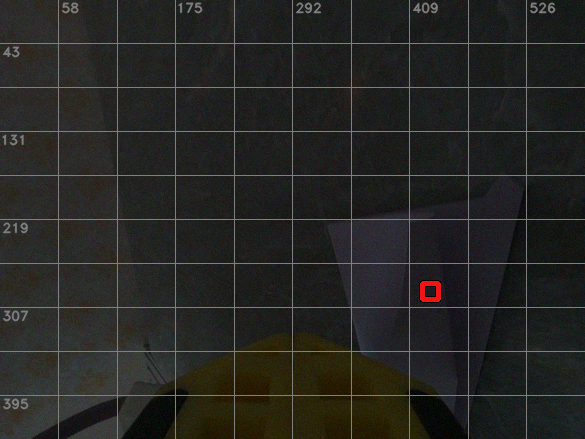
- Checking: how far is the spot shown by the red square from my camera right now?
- 0.116 meters
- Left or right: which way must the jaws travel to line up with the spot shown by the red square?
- Right
